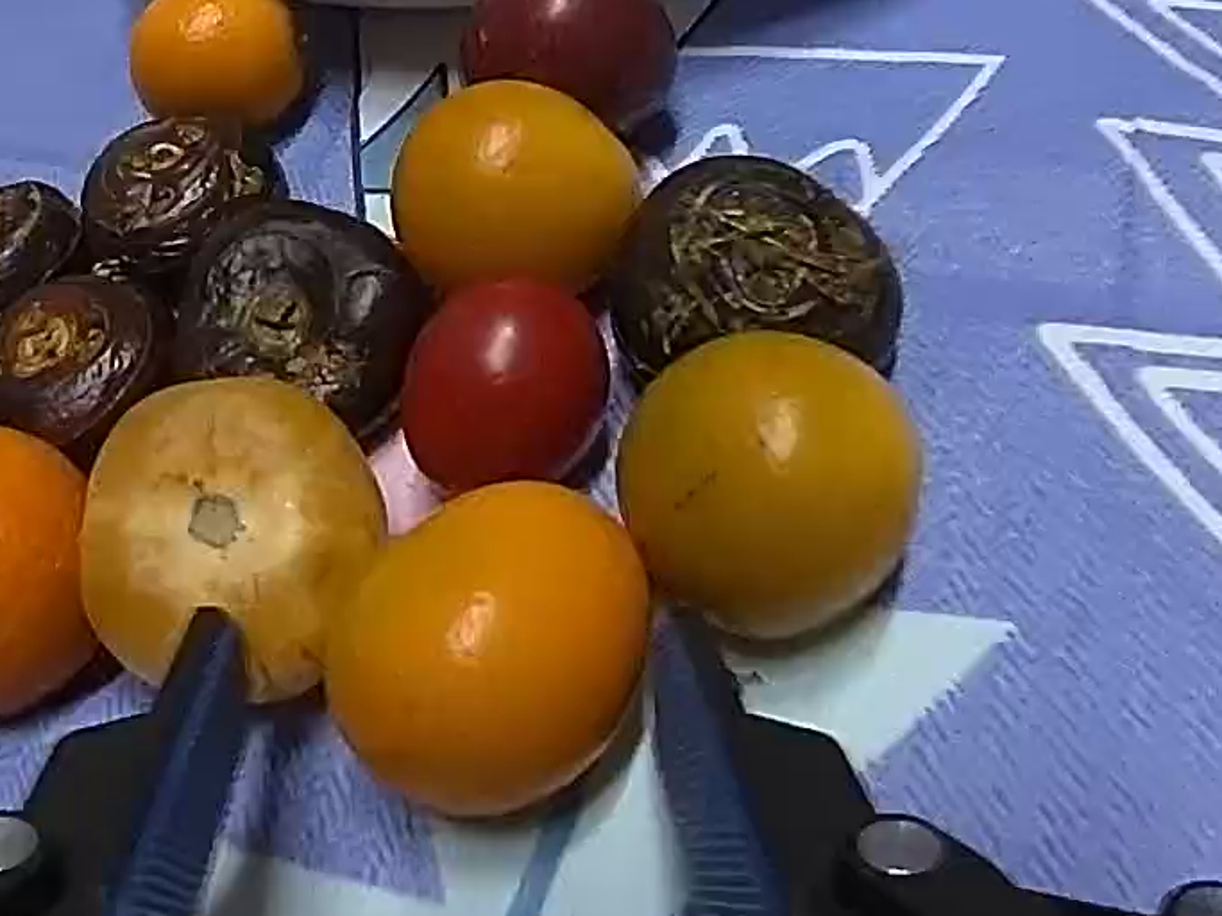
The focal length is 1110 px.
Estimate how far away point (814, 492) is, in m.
0.116
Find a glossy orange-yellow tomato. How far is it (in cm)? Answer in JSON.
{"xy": [487, 648], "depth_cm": 11.5}
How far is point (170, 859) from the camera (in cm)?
8.6
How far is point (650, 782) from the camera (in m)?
0.126
